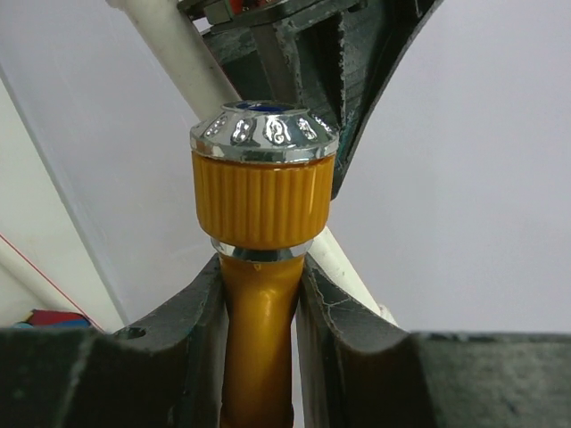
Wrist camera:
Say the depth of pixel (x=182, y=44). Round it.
Close to 17 cm.
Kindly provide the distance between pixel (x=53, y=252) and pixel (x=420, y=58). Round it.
It comes to 57 cm.
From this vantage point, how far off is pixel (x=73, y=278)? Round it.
It's about 54 cm away.
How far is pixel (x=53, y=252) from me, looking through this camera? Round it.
53 cm from the camera.
